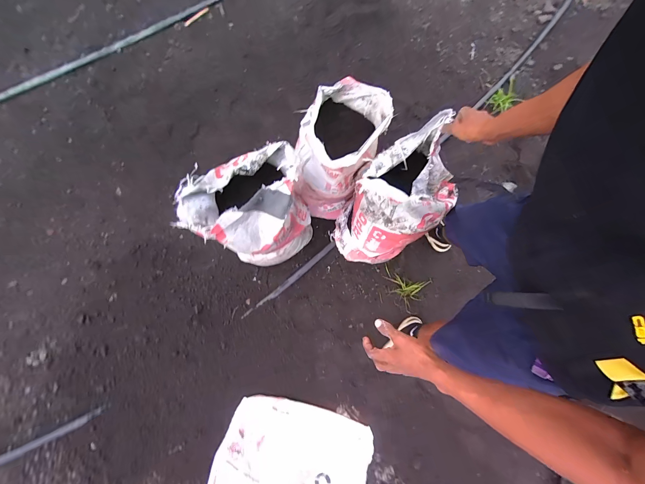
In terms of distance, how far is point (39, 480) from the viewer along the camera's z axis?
3.678 feet

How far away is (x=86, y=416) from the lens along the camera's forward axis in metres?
1.183

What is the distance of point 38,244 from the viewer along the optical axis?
1392mm

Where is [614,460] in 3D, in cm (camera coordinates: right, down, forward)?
(28.3, 21.1, 26.1)

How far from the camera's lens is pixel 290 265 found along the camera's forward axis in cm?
133.1

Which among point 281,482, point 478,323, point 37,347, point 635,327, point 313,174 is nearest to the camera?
point 635,327

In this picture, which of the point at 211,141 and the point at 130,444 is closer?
the point at 130,444

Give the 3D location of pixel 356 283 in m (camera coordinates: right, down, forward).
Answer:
(0.166, 0.201, 1.300)

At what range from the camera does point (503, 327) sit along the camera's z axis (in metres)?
0.571

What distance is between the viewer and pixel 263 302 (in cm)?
129.3

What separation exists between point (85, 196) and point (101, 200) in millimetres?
99

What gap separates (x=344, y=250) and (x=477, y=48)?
1569mm

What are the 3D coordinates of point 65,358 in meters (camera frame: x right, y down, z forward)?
(-1.179, 0.536, 1.247)

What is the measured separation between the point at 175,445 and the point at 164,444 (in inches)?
1.90

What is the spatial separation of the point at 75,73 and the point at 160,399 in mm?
1879

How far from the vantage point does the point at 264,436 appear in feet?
3.694

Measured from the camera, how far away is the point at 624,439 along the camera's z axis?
27.1 cm

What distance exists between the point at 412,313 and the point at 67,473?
5.317 feet

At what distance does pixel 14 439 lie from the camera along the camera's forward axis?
3.777ft

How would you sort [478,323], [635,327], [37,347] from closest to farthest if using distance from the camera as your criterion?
[635,327] → [478,323] → [37,347]

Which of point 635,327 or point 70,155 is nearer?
point 635,327

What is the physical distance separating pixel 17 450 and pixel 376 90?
6.365ft

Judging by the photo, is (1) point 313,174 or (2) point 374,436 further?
(2) point 374,436
